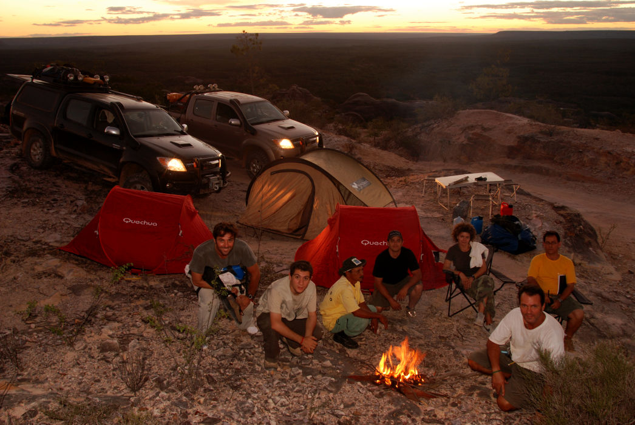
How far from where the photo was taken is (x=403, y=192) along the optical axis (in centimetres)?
1192

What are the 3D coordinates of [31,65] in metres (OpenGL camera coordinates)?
(-29.66, 15.29, -48.09)

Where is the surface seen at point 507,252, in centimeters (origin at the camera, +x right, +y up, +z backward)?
(339, -72, -827)

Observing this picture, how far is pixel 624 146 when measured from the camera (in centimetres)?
1402

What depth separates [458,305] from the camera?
20.9 ft

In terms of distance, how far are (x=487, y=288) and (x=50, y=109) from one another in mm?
9054

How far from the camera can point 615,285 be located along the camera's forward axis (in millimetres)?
7621

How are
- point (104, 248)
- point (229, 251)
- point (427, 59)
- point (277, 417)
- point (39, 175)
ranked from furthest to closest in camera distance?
1. point (427, 59)
2. point (39, 175)
3. point (104, 248)
4. point (229, 251)
5. point (277, 417)

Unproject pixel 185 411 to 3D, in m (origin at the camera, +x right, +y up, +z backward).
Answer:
(-1.09, -1.64, -3.81)

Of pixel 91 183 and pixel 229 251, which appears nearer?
pixel 229 251

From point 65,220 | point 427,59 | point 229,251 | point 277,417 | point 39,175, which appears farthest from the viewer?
point 427,59

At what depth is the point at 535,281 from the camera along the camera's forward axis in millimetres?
5688

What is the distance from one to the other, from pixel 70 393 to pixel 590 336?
19.4ft

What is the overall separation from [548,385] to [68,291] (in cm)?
553

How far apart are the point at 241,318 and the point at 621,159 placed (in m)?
13.2

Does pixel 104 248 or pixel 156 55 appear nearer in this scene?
pixel 104 248

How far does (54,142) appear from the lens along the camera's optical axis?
375 inches

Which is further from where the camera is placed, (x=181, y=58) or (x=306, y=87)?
(x=181, y=58)

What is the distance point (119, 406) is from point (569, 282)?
505 cm

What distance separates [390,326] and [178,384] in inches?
102

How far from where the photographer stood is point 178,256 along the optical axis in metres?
6.52

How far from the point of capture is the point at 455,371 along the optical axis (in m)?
4.66

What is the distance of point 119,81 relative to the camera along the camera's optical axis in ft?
114
